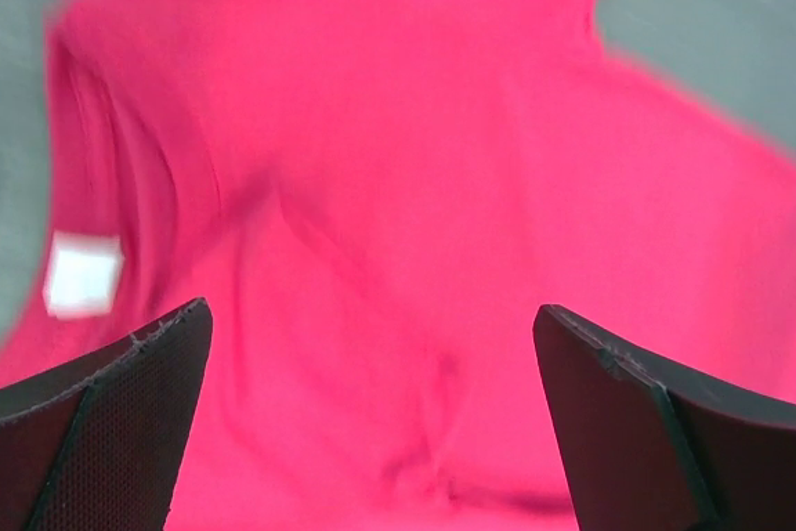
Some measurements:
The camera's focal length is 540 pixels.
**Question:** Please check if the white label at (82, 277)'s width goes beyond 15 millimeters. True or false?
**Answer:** true

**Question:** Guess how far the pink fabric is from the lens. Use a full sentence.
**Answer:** The pink fabric has a depth from the camera of 273 millimeters.

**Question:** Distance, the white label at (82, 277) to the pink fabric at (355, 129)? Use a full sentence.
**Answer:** A string stretched from the white label at (82, 277) to the pink fabric at (355, 129) would measure 140 millimeters.

